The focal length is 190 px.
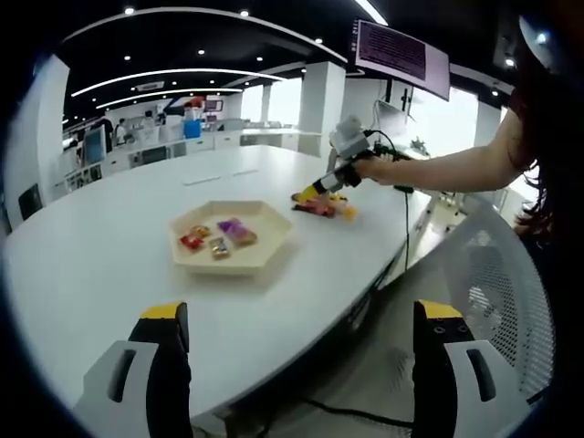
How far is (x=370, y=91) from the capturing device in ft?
12.407

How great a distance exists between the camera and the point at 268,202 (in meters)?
0.468

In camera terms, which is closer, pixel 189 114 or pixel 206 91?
pixel 189 114

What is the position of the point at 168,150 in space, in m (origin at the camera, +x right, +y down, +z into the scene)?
(-2.230, -1.205, 2.553)

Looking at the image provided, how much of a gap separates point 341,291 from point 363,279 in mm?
44

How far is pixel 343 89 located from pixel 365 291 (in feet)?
16.381

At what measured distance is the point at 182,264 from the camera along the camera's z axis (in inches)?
8.20

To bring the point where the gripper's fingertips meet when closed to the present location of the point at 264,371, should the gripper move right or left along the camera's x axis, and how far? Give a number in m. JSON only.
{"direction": "left", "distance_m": 0.031}

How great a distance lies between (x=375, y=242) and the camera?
351 mm

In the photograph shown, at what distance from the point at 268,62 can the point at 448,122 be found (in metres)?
4.854

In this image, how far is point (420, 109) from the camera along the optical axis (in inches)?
125.24

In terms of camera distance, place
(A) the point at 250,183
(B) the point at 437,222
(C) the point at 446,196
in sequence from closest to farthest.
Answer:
(A) the point at 250,183
(B) the point at 437,222
(C) the point at 446,196

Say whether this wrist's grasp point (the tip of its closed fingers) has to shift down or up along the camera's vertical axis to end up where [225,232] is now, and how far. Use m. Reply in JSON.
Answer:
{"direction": "up", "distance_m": 0.031}

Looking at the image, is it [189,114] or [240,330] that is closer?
[240,330]

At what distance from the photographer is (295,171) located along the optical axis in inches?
29.29

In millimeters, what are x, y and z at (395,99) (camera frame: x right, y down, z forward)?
(2148, -2714, 3298)

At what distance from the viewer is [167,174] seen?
24.96 inches

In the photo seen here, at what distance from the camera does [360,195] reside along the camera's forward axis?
0.570 meters

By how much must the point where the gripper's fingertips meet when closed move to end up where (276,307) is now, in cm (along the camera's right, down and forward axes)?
(-2.5, 5.2, 8.7)

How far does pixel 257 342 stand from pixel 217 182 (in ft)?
1.728

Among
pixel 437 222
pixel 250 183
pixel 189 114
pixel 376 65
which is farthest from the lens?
pixel 189 114

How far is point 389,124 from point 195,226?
1.007m

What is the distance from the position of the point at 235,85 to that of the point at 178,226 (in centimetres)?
741.2

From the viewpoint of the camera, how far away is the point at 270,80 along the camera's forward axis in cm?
497.3

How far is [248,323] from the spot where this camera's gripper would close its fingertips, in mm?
104

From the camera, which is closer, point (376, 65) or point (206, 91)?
point (376, 65)

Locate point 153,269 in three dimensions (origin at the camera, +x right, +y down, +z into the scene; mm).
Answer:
(-224, 74, 226)
